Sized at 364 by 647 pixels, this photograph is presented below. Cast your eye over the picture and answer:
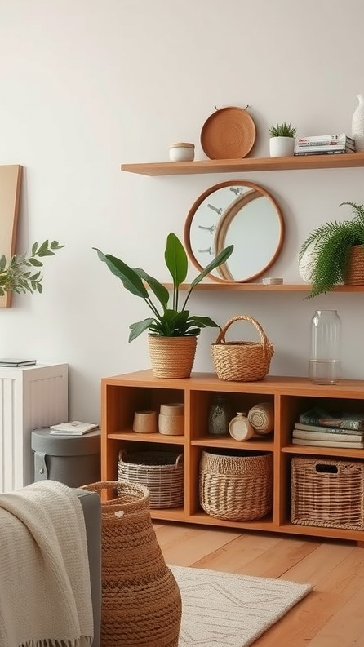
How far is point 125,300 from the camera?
462 centimetres

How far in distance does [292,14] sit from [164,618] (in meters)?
2.84

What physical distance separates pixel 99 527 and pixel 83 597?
0.60 ft

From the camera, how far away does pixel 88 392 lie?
4.76m

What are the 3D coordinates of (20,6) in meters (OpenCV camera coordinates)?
(-0.81, -1.59, 4.85)

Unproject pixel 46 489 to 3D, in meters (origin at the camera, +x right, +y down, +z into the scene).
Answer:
(-0.31, 0.38, 2.20)

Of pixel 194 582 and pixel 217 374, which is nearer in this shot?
pixel 194 582

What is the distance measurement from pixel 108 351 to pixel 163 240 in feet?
2.00

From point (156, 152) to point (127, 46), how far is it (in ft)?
1.74

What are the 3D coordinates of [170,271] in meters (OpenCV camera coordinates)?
(-0.05, -0.23, 4.20)

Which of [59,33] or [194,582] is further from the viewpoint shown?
[59,33]

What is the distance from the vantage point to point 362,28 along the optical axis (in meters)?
4.12

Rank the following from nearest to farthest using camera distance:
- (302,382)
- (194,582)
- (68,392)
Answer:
(194,582)
(302,382)
(68,392)

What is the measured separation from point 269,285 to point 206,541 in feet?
3.61

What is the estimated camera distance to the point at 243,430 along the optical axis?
4.01 m

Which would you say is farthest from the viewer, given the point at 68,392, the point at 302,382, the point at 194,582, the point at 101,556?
the point at 68,392

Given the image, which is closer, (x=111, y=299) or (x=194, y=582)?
(x=194, y=582)

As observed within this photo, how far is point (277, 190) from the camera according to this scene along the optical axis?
4312 mm

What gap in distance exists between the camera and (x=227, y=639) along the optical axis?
2.77 meters

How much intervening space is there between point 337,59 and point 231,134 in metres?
0.56

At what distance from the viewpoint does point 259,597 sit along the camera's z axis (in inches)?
124

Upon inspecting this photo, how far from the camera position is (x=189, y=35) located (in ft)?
14.6

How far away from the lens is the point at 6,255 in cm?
484
